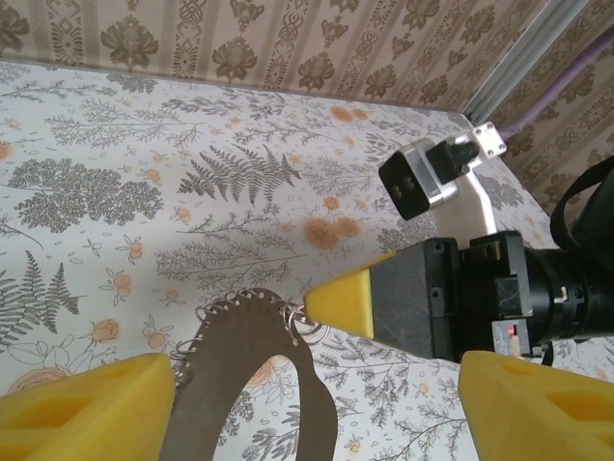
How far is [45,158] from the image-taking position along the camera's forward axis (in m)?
0.37

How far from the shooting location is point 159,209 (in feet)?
1.25

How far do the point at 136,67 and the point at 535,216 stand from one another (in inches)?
26.86

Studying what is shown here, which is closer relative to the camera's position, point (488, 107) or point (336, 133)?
point (336, 133)

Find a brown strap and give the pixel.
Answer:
(216,371)

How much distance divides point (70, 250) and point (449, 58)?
707 millimetres

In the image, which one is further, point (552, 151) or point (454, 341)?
point (552, 151)

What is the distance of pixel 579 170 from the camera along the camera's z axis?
689mm

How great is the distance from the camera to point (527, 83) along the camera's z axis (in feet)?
2.50

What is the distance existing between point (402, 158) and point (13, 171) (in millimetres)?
350

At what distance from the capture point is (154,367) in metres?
0.08

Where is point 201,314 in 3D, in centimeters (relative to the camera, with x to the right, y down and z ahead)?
(-9.3, 7.4, 33.0)

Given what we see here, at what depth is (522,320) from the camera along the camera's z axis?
0.17 meters

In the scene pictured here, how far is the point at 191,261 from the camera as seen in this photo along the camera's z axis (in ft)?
1.18

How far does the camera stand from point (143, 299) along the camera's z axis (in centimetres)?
32.0

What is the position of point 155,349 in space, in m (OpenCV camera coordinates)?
(-0.121, 0.095, 0.299)

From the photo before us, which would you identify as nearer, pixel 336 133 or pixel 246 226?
pixel 246 226

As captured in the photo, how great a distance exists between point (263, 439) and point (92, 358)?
143 mm
